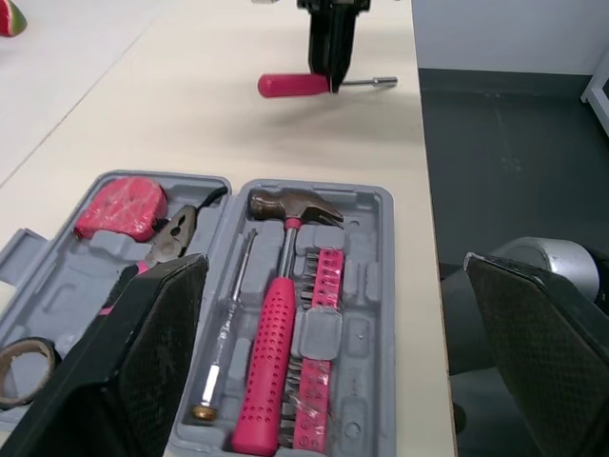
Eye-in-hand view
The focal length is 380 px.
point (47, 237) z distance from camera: 0.296 metres
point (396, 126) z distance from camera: 0.366 metres
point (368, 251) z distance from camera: 0.263 metres
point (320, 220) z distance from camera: 0.284 metres
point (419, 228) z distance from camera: 0.285 metres
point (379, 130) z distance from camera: 0.361 metres
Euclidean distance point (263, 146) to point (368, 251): 0.157 metres
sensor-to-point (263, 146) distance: 0.355 metres
